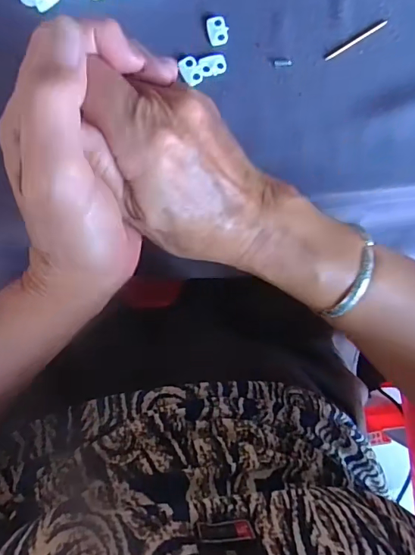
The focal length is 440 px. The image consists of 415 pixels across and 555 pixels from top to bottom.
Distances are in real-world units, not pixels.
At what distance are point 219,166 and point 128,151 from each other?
4.6 centimetres

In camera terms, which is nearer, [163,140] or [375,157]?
[163,140]

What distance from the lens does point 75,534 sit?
194 mm

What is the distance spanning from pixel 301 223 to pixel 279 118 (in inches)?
4.40

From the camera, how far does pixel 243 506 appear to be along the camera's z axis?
0.699 ft

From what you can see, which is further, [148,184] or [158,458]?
[158,458]

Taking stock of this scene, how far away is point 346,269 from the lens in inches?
9.85

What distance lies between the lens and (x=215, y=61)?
1.010 ft

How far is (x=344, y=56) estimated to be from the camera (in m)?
0.329

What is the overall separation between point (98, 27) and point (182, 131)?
54 millimetres

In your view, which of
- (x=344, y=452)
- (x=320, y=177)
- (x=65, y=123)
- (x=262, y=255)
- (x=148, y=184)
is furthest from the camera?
(x=320, y=177)

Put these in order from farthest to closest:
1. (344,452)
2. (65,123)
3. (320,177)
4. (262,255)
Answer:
(320,177), (344,452), (262,255), (65,123)

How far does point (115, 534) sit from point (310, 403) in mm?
159

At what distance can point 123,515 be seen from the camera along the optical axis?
0.204m

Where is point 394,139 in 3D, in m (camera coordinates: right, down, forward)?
(0.134, -0.099, 0.328)

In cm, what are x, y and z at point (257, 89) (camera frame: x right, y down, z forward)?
(3.5, -13.0, 31.5)

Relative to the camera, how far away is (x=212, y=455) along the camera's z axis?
24.2cm

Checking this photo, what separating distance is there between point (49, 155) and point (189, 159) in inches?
2.39

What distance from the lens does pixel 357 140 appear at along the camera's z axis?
1.073 feet

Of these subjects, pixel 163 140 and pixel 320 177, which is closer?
pixel 163 140

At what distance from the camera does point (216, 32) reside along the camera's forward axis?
1.016 ft

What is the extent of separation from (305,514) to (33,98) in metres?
0.218

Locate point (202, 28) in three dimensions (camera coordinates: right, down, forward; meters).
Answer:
(-0.004, -0.169, 0.309)
